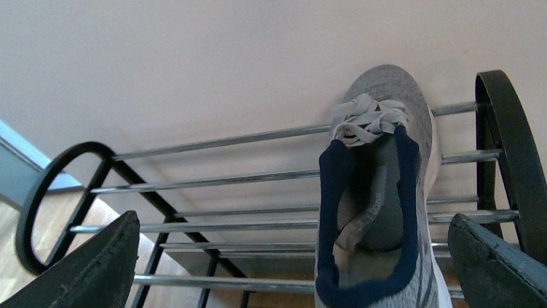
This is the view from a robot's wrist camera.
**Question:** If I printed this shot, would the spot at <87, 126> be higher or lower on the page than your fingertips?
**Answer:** Higher.

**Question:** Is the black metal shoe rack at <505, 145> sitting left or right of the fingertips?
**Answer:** Right.

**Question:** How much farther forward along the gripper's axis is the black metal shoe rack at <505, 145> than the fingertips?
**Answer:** 142 millimeters.

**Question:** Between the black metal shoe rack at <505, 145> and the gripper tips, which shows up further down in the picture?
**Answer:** The gripper tips.

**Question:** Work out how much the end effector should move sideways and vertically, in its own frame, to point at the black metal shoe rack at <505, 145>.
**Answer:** Right 157 millimeters, then down 60 millimeters.

